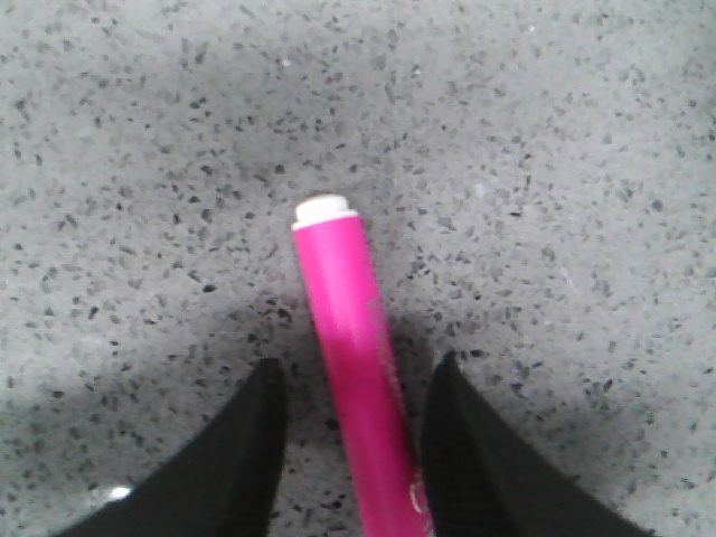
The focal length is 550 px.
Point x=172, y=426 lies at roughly 5 in from the camera.
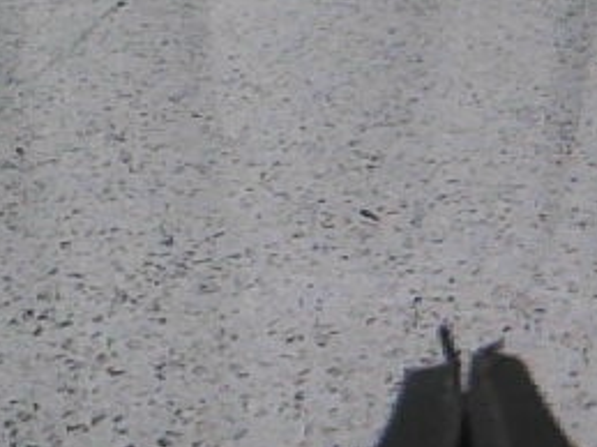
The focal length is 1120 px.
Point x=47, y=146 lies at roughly 13 in from the camera.
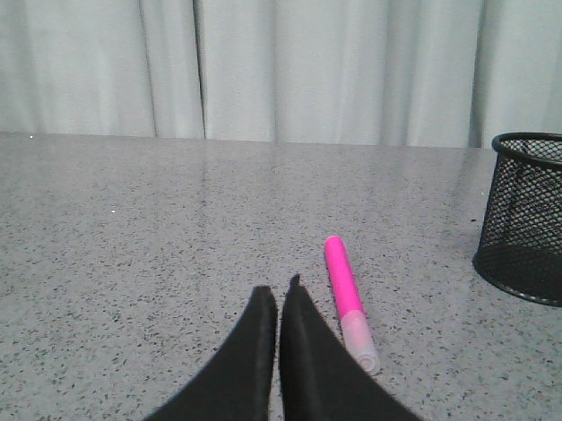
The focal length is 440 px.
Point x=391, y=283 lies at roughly 12 in from the camera.
